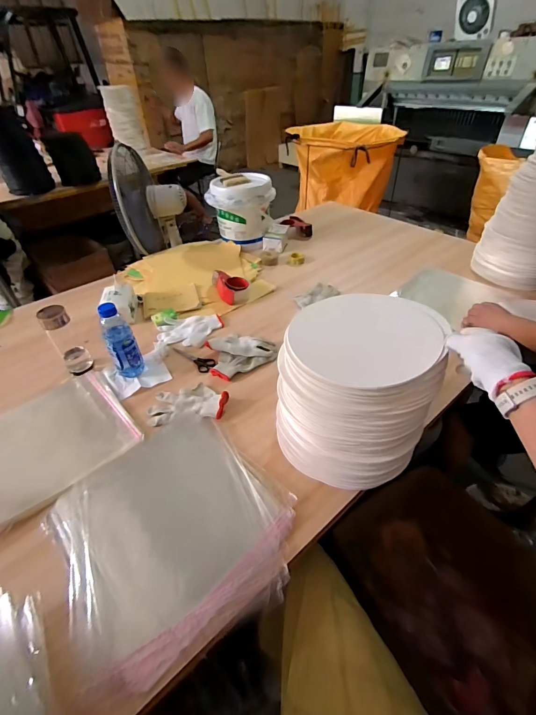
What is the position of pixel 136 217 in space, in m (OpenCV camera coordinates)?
(-0.544, -0.579, 1.378)

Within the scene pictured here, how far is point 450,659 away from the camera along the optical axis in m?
0.86

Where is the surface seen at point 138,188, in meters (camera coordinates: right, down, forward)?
(-0.522, -0.678, 1.336)

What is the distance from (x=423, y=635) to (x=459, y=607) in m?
0.15

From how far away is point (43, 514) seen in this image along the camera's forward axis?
0.63 meters

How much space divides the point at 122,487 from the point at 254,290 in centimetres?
72.6

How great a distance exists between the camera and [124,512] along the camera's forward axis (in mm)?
610

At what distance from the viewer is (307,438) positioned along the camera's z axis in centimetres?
58.7

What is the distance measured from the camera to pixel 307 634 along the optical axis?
54.2 centimetres

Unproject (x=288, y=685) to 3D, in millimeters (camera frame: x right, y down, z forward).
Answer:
(32, 505, 513)

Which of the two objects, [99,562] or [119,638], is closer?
[119,638]

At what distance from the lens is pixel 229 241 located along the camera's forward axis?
55.39 inches

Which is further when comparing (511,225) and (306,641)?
(511,225)

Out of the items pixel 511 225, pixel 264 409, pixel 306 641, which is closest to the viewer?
pixel 306 641

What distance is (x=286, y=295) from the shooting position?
1.13 metres

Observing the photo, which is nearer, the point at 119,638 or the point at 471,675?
the point at 119,638

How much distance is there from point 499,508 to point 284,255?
4.488 feet

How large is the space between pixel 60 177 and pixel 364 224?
2.03 meters

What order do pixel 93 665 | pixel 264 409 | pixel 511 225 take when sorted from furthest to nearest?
pixel 511 225 → pixel 264 409 → pixel 93 665

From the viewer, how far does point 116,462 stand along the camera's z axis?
0.68 meters

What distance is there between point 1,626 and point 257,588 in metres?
0.35

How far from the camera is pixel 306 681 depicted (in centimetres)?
50.5

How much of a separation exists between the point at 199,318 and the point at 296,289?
0.36 meters
